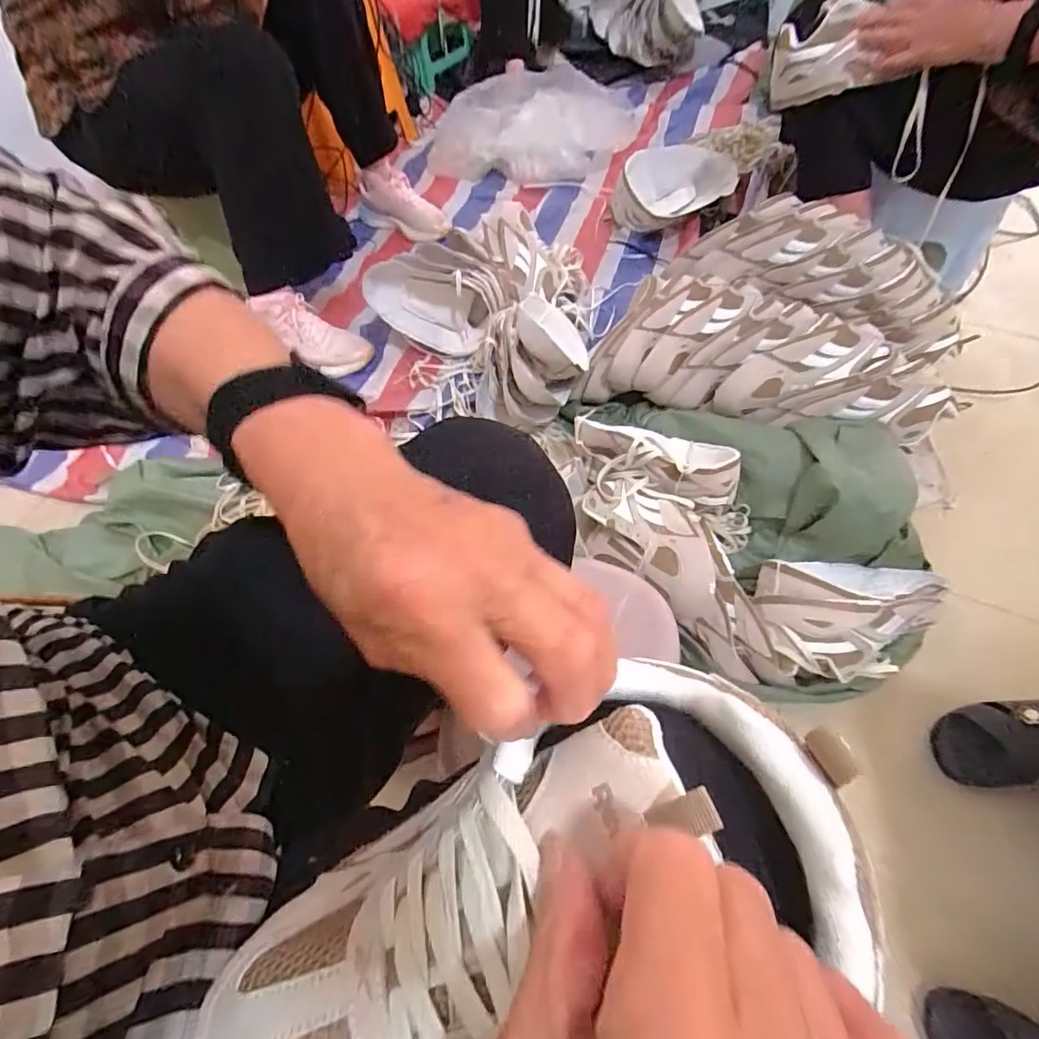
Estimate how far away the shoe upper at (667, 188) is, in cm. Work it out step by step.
Edges: (610, 202), (738, 170)
Real span ≈ 29.4 cm
Apparent span = √((738 − 610)² + (202 − 170)²) = 132 px
Focal length ≈ 500 px
Distance from the camera = focal length × real span / apparent span = 500 × 29.4 / 132 = 111.4 cm
